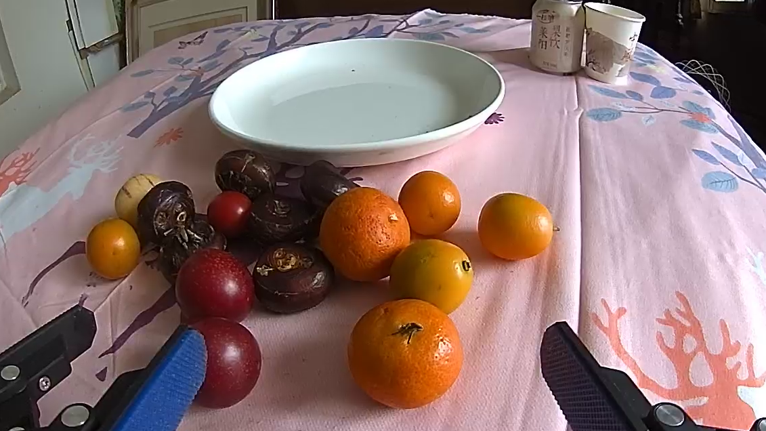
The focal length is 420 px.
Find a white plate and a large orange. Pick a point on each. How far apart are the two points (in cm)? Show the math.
White plate: pixel (347, 101), depth ≈ 38.1 cm
Large orange: pixel (404, 352), depth ≈ 14.3 cm
Difference across the image ≈ 15.6 cm
Depth difference = 38.1 - 14.3 = 23.8 cm
Total distance = sqrt(difference across the image^2 + depth difference^2) = sqrt(15.6^2 + 23.8^2) = 28.5 cm
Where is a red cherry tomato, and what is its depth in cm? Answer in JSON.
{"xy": [231, 209], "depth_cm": 23.8}
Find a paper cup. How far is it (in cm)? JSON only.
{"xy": [611, 34], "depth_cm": 37.2}
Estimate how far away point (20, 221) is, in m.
0.277
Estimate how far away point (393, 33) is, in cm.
55.9
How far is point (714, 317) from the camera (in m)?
0.163
